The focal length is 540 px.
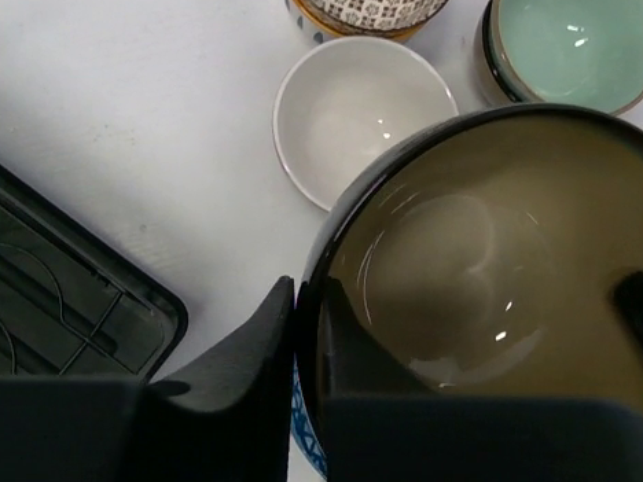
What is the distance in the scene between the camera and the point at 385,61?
336mm

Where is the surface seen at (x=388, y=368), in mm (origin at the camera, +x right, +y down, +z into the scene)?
(10, 20, 85)

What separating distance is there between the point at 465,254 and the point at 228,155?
21.8 cm

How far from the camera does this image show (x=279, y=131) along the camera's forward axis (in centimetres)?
31.0

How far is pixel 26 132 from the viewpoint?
0.344 metres

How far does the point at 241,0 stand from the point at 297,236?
175mm

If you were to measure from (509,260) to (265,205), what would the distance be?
8.12 inches

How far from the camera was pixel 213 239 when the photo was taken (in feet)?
1.170

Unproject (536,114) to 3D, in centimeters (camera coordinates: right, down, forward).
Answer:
(5.6, -3.3, 13.8)

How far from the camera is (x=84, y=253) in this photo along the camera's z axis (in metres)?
0.299

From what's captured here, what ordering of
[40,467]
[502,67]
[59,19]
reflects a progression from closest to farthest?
[40,467] → [502,67] → [59,19]

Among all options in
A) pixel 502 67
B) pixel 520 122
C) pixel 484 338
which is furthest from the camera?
pixel 502 67

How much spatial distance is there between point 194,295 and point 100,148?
11.4 centimetres

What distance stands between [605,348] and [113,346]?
0.830ft

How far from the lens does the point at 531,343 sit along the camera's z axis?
188 millimetres

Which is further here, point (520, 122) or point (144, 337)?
point (144, 337)

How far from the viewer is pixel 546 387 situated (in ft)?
0.595

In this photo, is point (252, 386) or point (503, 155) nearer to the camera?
point (252, 386)

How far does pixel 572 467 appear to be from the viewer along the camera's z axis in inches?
1.22

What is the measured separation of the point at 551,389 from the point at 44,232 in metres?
0.275

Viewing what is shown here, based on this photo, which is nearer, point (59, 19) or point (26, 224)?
point (26, 224)

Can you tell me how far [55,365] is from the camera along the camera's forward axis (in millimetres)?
305

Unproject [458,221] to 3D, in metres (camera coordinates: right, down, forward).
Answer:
(0.047, -0.007, 0.185)
